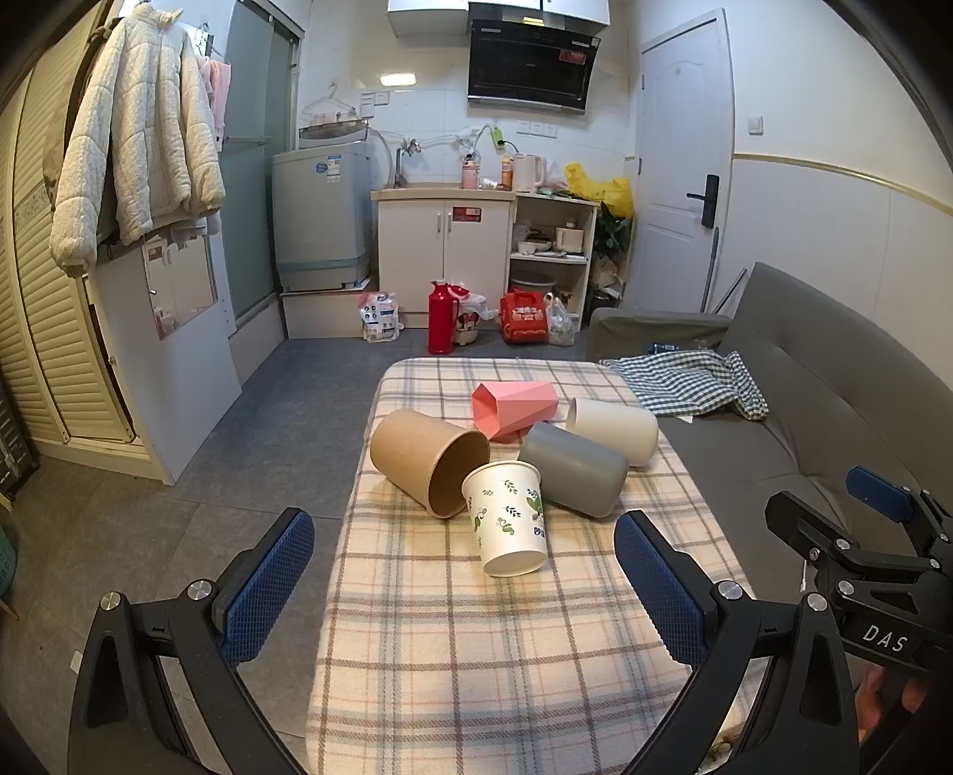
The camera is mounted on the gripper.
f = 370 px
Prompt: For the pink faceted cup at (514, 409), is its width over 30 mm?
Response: yes

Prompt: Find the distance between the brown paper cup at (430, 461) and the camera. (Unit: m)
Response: 0.300 m

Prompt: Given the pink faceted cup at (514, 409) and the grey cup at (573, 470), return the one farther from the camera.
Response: the pink faceted cup

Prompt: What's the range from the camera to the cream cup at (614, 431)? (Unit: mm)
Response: 378 mm

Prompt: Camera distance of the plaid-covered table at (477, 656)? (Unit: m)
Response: 0.230 m

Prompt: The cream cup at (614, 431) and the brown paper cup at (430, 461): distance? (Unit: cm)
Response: 20.9 cm

